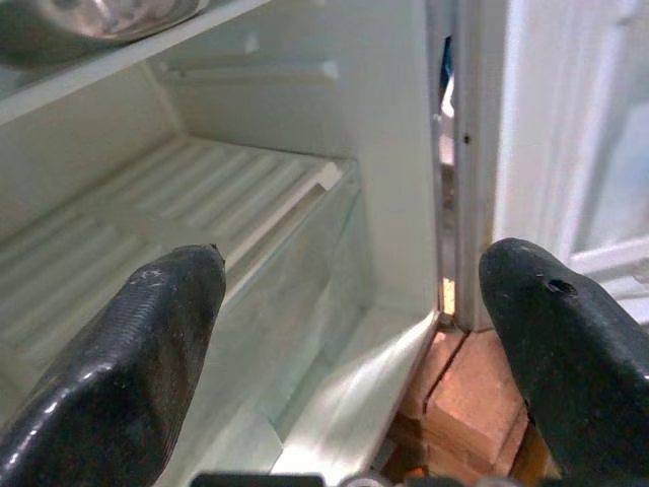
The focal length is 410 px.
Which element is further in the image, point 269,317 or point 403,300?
point 403,300

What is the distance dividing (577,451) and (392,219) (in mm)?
408

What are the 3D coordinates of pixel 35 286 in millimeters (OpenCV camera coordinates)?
(-234, 36, 322)

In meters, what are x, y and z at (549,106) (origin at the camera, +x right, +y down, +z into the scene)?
(0.165, -0.102, 0.305)

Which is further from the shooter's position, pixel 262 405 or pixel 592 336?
pixel 262 405

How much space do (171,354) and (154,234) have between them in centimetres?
30.1

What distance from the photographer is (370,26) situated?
1.116 ft

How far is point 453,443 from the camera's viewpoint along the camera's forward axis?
52.4 cm

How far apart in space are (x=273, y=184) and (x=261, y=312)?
11.7cm

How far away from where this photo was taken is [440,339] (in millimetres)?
557

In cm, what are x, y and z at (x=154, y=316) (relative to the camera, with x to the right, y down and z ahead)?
(-2.8, 1.2, 6.6)

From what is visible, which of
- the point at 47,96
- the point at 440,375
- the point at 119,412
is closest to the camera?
the point at 119,412

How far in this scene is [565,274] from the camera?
0.076 meters

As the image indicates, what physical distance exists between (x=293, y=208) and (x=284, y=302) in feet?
0.295

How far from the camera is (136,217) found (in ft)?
1.221

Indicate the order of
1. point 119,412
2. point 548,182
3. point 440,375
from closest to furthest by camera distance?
1. point 119,412
2. point 548,182
3. point 440,375

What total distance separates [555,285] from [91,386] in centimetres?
7.7

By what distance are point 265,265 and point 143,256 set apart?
0.097 metres

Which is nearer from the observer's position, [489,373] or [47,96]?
[47,96]

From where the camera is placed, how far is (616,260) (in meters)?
0.368

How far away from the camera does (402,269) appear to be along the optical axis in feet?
1.707

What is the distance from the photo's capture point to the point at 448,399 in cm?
50.8

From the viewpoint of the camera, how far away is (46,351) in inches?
10.47
